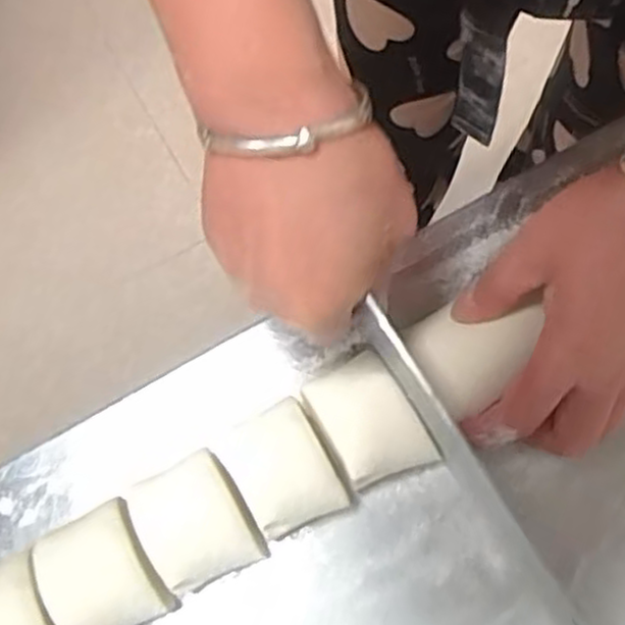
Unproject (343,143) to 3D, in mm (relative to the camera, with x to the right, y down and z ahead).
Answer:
(11, -60, 277)

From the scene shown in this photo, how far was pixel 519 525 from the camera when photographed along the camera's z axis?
0.36 meters

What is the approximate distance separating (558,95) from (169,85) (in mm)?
756

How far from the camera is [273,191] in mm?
283

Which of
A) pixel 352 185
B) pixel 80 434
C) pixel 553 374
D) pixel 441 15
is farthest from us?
pixel 441 15

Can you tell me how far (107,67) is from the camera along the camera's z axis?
4.273 ft

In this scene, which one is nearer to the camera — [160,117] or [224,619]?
[224,619]

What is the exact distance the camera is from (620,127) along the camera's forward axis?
41.2 cm

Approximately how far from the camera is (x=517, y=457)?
37.3 centimetres

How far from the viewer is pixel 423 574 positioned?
0.36 meters

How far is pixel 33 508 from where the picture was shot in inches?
15.21

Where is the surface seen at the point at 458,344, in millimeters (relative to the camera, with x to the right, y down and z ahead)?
(68, 15, 360)

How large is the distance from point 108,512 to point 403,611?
13.9 cm

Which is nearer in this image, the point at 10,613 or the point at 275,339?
the point at 10,613

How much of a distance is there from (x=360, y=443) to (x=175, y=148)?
3.214 ft

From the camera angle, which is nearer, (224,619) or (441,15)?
(224,619)

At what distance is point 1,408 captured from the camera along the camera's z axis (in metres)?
1.17

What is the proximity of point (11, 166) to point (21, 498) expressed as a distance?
3.295 feet

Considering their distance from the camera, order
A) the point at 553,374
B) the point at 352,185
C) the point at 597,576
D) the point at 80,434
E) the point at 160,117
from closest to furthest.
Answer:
the point at 352,185 → the point at 553,374 → the point at 597,576 → the point at 80,434 → the point at 160,117

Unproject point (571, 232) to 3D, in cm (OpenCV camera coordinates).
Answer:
(10.4, -3.2, 30.9)

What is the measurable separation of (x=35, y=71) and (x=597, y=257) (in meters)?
1.22

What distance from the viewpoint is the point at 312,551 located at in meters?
0.36

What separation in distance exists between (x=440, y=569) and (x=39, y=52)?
122.7cm
